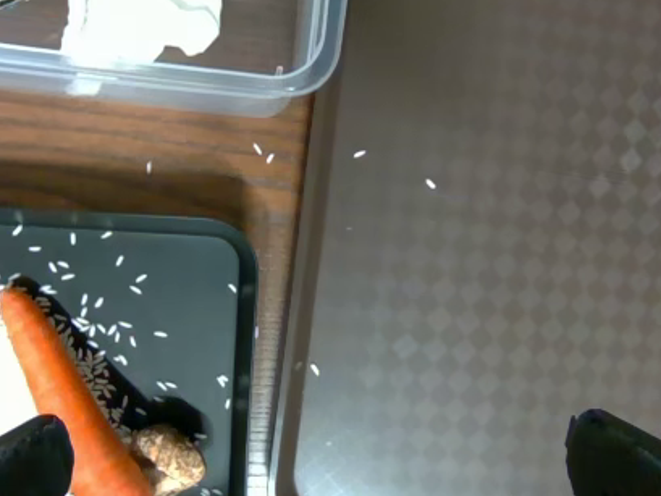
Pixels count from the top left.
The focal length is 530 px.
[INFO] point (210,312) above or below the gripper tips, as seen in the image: Above.
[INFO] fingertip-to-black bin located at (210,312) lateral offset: 6.0 cm to the left.
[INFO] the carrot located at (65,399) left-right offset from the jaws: 12.3 cm to the left.
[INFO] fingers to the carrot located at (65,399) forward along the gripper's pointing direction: 12.4 cm.
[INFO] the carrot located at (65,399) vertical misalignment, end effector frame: 10.2 cm down.
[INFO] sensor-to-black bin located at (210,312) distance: 28.9 cm.
